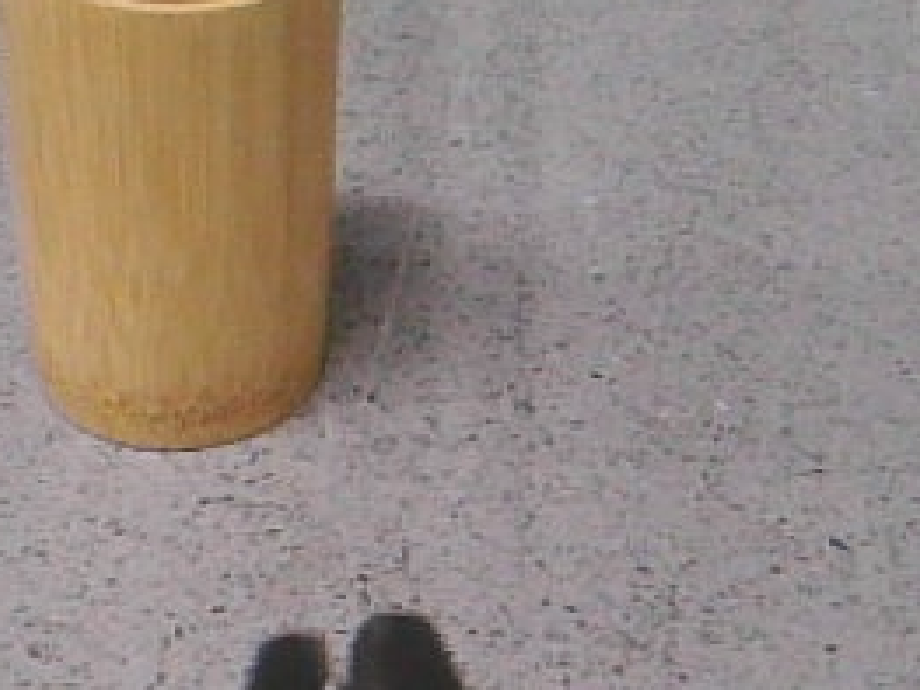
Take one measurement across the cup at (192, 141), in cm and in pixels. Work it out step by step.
Actual size ~ 7.4 cm
Endpoints: (12, 141), (334, 141)
Apparent size = 334 - 12 = 322 px
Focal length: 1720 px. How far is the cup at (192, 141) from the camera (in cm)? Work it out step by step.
Depth = focal length * actual size / apparent size = 1720 * 7.4 / 322 = 39.5 cm
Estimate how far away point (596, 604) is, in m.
0.401
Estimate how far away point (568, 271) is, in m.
0.498
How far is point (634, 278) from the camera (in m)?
0.497
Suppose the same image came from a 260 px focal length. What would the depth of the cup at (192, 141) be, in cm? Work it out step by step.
Depth = focal length * actual size / apparent size = 260 * 7.4 / 322 = 6.0 cm
